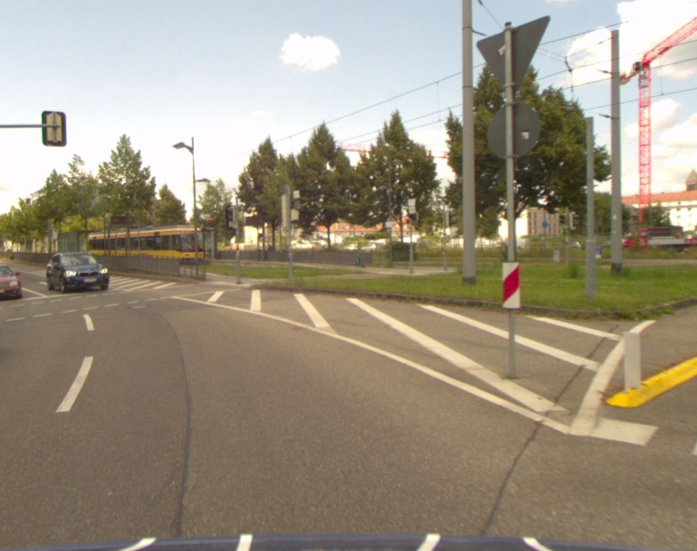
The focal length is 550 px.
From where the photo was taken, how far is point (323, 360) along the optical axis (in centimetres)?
784

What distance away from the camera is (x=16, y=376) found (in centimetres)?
713

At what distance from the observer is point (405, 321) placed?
11.3 meters

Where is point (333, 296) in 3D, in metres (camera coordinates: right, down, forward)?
(-0.60, 0.57, 15.83)

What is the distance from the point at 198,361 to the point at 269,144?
56471 mm

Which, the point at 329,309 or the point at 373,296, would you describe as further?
the point at 373,296

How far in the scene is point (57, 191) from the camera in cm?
4650

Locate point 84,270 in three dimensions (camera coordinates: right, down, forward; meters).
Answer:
(-10.36, -0.18, 19.94)

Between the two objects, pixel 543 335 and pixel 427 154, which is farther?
pixel 427 154

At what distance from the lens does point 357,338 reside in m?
9.58

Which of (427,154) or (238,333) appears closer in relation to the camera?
(238,333)

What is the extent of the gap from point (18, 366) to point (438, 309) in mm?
8658

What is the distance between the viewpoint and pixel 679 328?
10121 mm

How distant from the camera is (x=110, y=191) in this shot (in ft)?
104

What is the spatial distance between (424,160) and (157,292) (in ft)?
100.0

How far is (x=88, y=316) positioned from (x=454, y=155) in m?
28.6

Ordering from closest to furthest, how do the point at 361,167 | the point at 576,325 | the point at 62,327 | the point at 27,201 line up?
the point at 576,325, the point at 62,327, the point at 361,167, the point at 27,201

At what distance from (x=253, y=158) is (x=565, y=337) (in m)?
56.9

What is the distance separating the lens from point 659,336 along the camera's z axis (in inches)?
368

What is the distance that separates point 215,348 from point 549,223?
44337 millimetres

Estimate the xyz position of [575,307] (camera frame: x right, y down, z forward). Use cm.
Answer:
(404, 57, 1132)

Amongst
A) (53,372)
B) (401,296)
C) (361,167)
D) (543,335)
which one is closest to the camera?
(53,372)

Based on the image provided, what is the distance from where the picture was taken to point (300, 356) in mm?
8105
